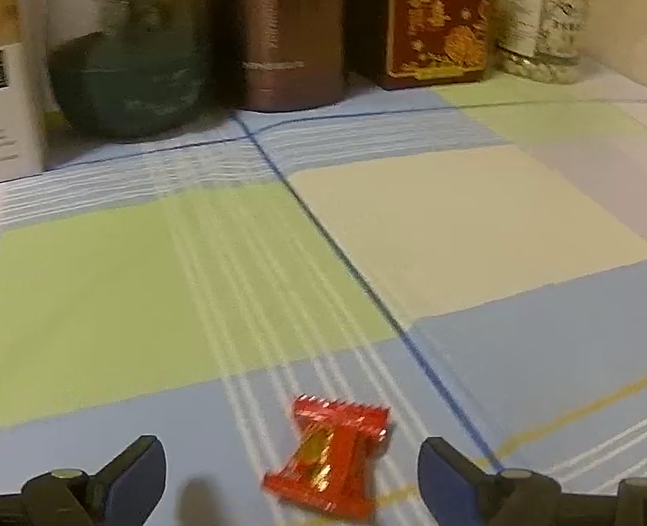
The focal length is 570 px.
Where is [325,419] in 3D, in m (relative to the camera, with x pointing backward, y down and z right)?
(-0.184, 0.051, 0.001)

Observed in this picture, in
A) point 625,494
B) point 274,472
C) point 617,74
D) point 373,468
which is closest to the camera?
point 625,494

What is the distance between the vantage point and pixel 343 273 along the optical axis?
0.27 metres

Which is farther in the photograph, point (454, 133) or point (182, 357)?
point (454, 133)

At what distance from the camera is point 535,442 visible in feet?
0.63

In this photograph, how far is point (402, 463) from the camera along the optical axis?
185 mm

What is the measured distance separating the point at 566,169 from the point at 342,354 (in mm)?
237

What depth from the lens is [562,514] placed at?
8.8 centimetres

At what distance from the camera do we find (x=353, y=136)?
1.298ft

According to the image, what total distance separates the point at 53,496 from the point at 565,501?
9.1cm

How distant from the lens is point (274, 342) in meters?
0.23

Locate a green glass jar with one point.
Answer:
(129, 29)

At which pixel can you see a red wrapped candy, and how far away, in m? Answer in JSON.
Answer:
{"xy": [331, 468], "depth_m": 0.164}

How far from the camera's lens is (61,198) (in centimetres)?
32.1

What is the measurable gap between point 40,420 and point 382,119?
322 millimetres

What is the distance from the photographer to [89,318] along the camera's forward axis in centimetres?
23.6

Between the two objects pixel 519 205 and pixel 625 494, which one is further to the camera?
pixel 519 205

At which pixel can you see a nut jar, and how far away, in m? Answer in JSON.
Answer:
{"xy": [539, 14], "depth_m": 0.488}

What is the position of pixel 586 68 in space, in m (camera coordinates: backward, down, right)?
(-0.583, -0.226, 0.301)

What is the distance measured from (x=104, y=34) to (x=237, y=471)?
300mm
